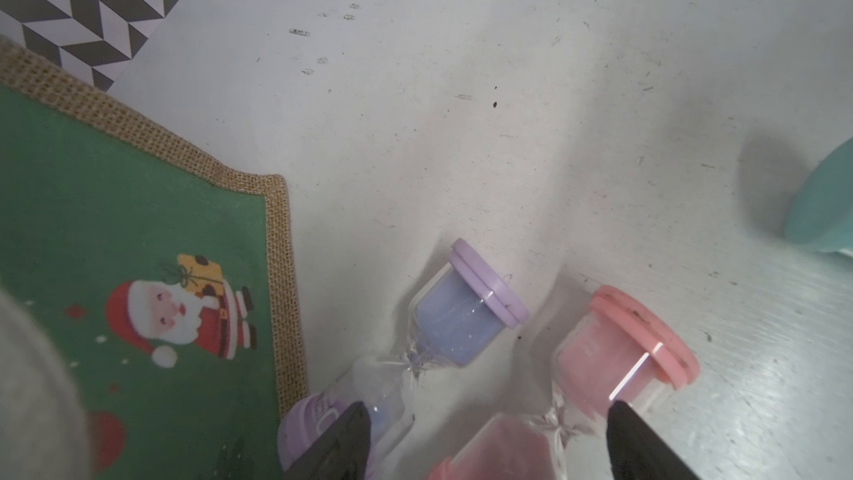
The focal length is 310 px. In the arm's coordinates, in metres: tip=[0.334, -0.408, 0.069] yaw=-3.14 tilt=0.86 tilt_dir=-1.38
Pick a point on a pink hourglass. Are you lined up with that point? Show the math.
Pink hourglass: at (611, 357)
Where the gripper would land if lowered vertically: (491, 386)
Gap right in the picture ≈ 0.049 m
Gap up in the picture ≈ 0.012 m
Picture right, in the arm's axes = (cos(yaw), sin(yaw)) = (cos(-3.14), sin(-3.14)) = (-1.000, -0.002)
Picture up, in the arm's axes = (-sin(yaw), cos(yaw)) = (0.002, -1.000)
Move = gap right × picture right + gap up × picture up = 0.049 × (-1.000, -0.002) + 0.012 × (0.002, -1.000) = (-0.049, -0.012) m
Target = tip + move = (0.334, -0.408) + (-0.049, -0.012) = (0.285, -0.420) m
Length of the move = √((-0.049)² + (-0.012)²) = 0.050 m
Lined up (within 0.02 m)? 0.050 ≥ 0.02, so no
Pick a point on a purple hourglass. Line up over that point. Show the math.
Purple hourglass: at (460, 314)
Where the gripper would land if lowered vertically: (491, 386)
Gap right in the picture ≈ -0.007 m
Gap up in the picture ≈ 0.027 m
Picture right, in the arm's axes = (cos(yaw), sin(yaw)) = (cos(-3.14), sin(-3.14)) = (-1.000, -0.002)
Picture up, in the arm's axes = (-sin(yaw), cos(yaw)) = (0.002, -1.000)
Move = gap right × picture right + gap up × picture up = -0.007 × (-1.000, -0.002) + 0.027 × (0.002, -1.000) = (0.007, -0.027) m
Target = tip + move = (0.334, -0.408) + (0.007, -0.027) = (0.341, -0.435) m
Length of the move = √(0.007² + (-0.027)²) = 0.028 m
Lined up before moving (within 0.02 m)? 0.028 ≥ 0.02, so no
